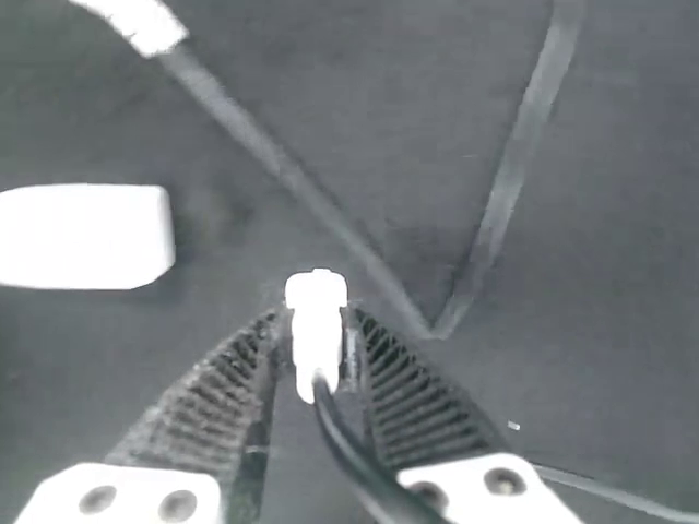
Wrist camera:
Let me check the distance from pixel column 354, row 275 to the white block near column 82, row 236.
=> Just about 90 millimeters.
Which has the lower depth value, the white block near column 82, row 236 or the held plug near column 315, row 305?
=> The held plug is closer.
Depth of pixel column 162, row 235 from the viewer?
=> Its depth is about 166 millimeters.
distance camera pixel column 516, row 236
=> 174 millimeters from the camera.
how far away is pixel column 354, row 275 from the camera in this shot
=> That's 175 millimeters.
